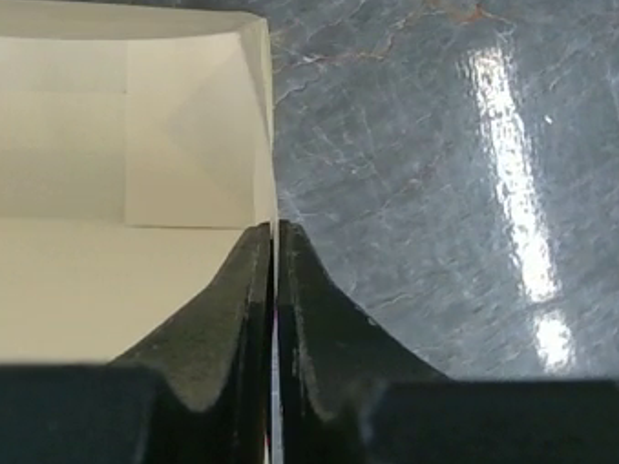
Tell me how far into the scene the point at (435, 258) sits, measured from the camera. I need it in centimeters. around 38.8 cm
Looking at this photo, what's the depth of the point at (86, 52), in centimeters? around 32.5 cm
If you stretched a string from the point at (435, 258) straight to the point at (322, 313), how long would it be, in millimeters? around 295 mm
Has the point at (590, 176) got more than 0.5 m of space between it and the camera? nope
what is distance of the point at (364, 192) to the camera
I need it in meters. around 0.377 m
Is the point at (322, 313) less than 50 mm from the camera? nope
